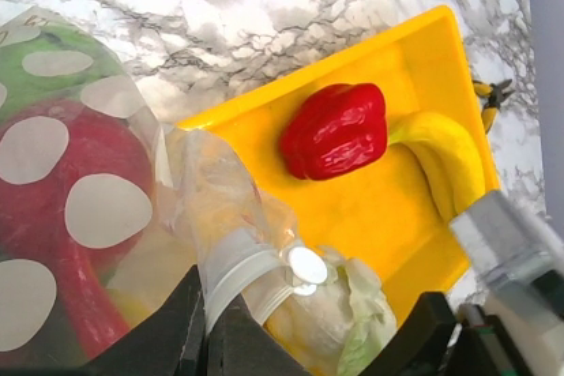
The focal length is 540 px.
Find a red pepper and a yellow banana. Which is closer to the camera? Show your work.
Red pepper: pixel (335, 134), depth ≈ 42.3 cm
Yellow banana: pixel (433, 131), depth ≈ 50.1 cm
Compare the depths: 42.3 < 50.1
Answer: red pepper
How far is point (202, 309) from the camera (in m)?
0.110
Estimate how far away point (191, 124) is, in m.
0.331
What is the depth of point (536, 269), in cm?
17.6
